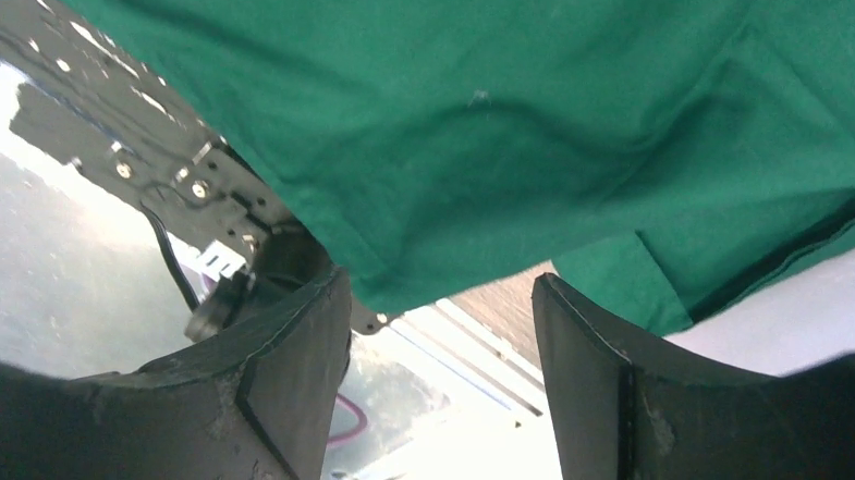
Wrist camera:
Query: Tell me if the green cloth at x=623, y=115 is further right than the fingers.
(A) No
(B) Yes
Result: B
